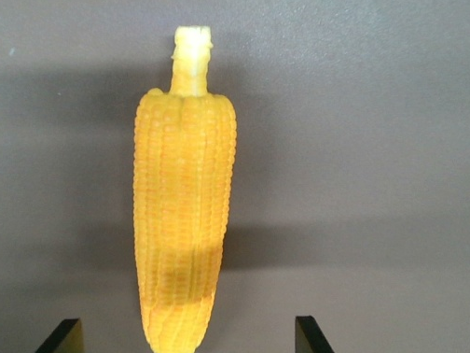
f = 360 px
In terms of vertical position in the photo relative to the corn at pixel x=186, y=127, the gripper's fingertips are further down.
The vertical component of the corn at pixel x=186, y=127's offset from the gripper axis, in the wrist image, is 8.8 centimeters up.
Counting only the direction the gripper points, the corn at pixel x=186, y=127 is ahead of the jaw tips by 1.4 centimeters.
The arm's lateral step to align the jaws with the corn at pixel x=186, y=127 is 0.2 centimeters to the left.
